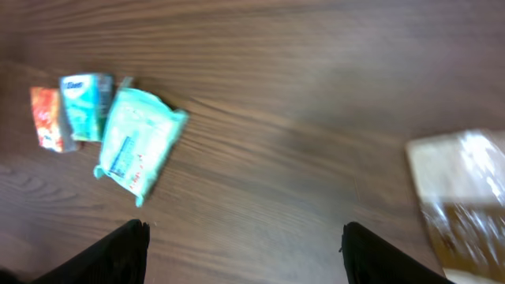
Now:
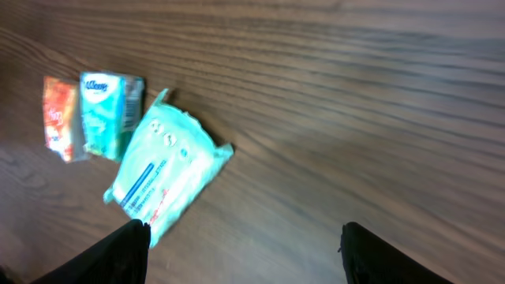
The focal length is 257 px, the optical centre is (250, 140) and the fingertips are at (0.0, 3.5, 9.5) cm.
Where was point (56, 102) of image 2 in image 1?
[43, 105]
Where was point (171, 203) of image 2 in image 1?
[147, 164]
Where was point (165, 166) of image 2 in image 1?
[137, 135]
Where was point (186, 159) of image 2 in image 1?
[152, 127]
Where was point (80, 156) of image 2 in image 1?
[70, 148]
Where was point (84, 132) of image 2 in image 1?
[69, 123]
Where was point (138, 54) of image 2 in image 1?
[103, 57]
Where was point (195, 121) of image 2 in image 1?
[154, 97]
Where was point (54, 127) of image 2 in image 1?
[45, 126]
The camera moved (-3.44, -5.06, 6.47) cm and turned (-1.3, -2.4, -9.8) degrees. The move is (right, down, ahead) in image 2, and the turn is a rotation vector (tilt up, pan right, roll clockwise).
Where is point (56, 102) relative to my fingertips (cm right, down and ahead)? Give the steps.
In image 1: (43, 105)
Lens distortion: small
Corrected for the turn = (43, 105) rotated by (1.3, 2.4, 9.8) degrees = (68, 67)
Shift in y = 67 - 102 = -35 px
Pixels from centre = 67 - 140 = -73 px
Depth = (focal length * move down - pixels from centre * move ahead) / shift = (257 * (-5.06) - (-73) * 6.47) / (-35) = (-1300.42 - (-472.31)) / (-35) = -828.11 / (-35) = 23.7 cm
Right of the camera ≈ -18.1 cm
Down from the camera ≈ -3.6 cm
Offset = (right, down, depth) - fingertips = (-18.1, -3.6, 23.7) - (0.0, 3.5, 9.5) = (-18.1, -7.1, 14.2) cm
If I closed now, would that point be between the fingertips? no
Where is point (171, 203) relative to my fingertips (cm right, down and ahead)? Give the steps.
In image 1: (147, 164)
Lens distortion: small
Corrected for the turn = (147, 164) rotated by (1.3, 2.4, 9.8) degrees = (157, 141)
Shift in y = 141 - 203 = -62 px
Pixels from centre = 141 - 140 = 1 px
Depth = (focal length * move down - pixels from centre * move ahead) / shift = (257 * (-5.06) - 1 * 6.47) / (-62) = (-1300.42 - 6.47) / (-62) = -1306.89 / (-62) = 21.1 cm
Right of the camera = (x - centre x) * depth / focal length = (171 - 250) * 21.1 / 257 = -6.5 cm
Down from the camera = (y - centre y) * depth / focal length = (203 - 140) * 21.1 / 257 = 5.2 cm
Offset = (right, down, depth) - fingertips = (-6.5, 5.2, 21.1) - (0.0, 3.5, 9.5) = (-6.5, 1.7, 11.6) cm
If I closed now, would that point be between the fingertips? no
